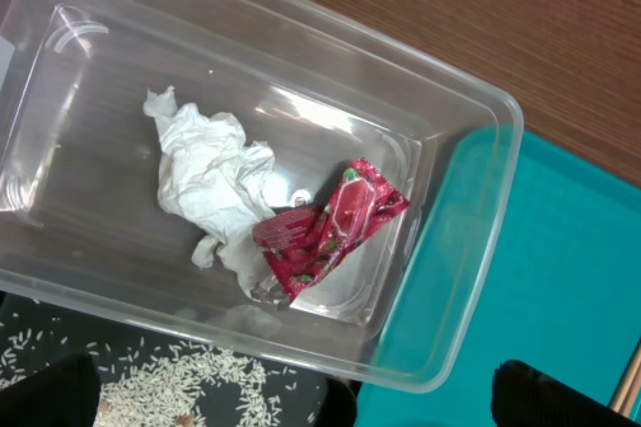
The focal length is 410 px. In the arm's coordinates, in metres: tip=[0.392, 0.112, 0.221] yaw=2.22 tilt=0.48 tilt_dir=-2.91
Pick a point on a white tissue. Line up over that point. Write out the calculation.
White tissue: at (213, 173)
Where the gripper would land: (236, 271)
Error right in the image ≈ -0.016 m
Error up in the image ≈ 0.066 m
Image right, in the arm's axes = (cos(yaw), sin(yaw)) = (cos(2.22), sin(2.22)) = (-0.605, 0.797)
Image up, in the arm's axes = (-sin(yaw), cos(yaw)) = (-0.797, -0.605)
Move = error right * image right + error up * image up = -0.016 * (-0.605, 0.797) + 0.066 * (-0.797, -0.605) = (-0.043, -0.053) m
New position = tip + move = (0.392, 0.112) + (-0.043, -0.053) = (0.349, 0.059) m
Length of the move = sqrt((-0.043)^2 + (-0.053)^2) = 0.068 m
Already lined up (within 0.02 m)? 0.068 >= 0.02, so no
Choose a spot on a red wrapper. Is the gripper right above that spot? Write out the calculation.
Red wrapper: at (309, 237)
Where the gripper would land: (236, 271)
Error right in the image ≈ 0.051 m
Error up in the image ≈ 0.026 m
Image right, in the arm's axes = (cos(yaw), sin(yaw)) = (cos(2.22), sin(2.22)) = (-0.605, 0.797)
Image up, in the arm's axes = (-sin(yaw), cos(yaw)) = (-0.797, -0.605)
Move = error right * image right + error up * image up = 0.051 * (-0.605, 0.797) + 0.026 * (-0.797, -0.605) = (-0.052, 0.025) m
New position = tip + move = (0.392, 0.112) + (-0.052, 0.025) = (0.340, 0.137) m
Length of the move = sqrt((-0.052)^2 + 0.025^2) = 0.058 m
Lined up (within 0.02 m)? 0.058 >= 0.02, so no
